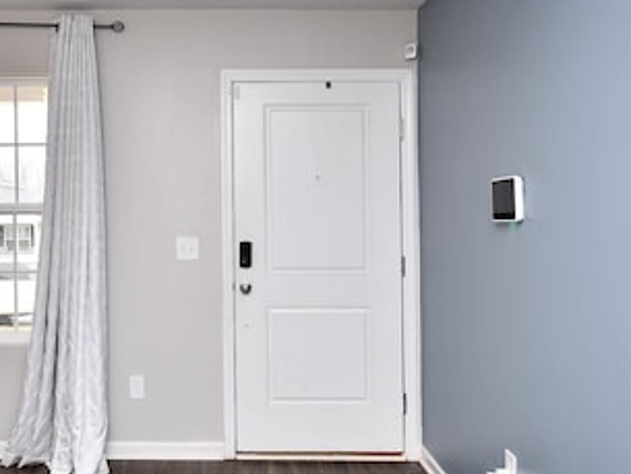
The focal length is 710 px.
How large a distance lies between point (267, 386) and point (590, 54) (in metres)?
2.40

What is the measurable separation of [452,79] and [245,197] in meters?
1.20

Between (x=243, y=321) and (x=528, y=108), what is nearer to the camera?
(x=528, y=108)

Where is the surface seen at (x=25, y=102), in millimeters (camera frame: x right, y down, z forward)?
(-1595, -746, 3721)

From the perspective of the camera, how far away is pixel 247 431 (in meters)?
3.87

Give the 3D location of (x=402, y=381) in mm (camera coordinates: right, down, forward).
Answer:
(453, 793, 3994)

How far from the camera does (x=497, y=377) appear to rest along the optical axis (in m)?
2.90

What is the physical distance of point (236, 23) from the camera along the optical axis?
153 inches

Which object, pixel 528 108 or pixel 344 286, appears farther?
pixel 344 286

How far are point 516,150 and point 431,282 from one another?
124cm

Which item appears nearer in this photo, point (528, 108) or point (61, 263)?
point (528, 108)

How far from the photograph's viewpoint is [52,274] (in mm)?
3552

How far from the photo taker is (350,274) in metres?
3.97

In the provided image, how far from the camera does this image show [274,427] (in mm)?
3890

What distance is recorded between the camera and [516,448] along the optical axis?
2712mm

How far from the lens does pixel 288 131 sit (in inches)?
155

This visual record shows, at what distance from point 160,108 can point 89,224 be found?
0.76 m

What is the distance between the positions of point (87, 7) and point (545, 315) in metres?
2.74

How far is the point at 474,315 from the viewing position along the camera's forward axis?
10.4 feet

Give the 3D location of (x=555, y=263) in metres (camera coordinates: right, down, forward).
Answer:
(0.74, 0.09, 2.41)

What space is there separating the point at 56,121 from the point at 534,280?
245 cm
